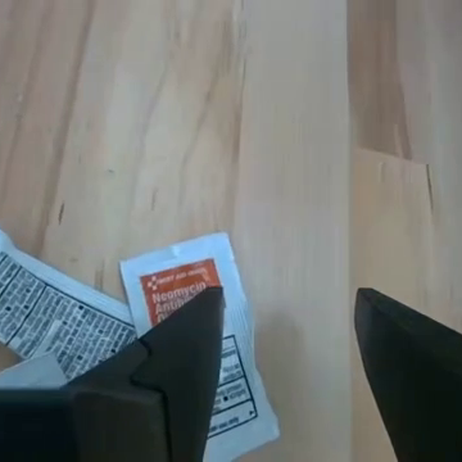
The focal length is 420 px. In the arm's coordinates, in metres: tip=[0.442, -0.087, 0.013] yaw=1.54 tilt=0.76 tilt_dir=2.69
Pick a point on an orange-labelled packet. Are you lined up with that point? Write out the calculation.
Orange-labelled packet: at (236, 317)
Going straight down, the gripper lands at: (258, 312)
Error right in the image ≈ -0.008 m
Error up in the image ≈ -0.002 m
Image right, in the arm's axes = (cos(yaw), sin(yaw)) = (cos(1.54), sin(1.54)) = (0.031, 1.000)
Image up, in the arm's axes = (-sin(yaw), cos(yaw)) = (-1.000, 0.031)
Move = error right × image right + error up × image up = -0.008 × (0.031, 1.000) + (-0.002) × (-1.000, 0.031) = (0.002, -0.008) m
New position = tip + move = (0.442, -0.087) + (0.002, -0.008) = (0.444, -0.095) m
Length of the move = √(0.002² + (-0.008)²) = 0.008 m
Lined up (within 0.02 m)? 0.008 < 0.02, so yes
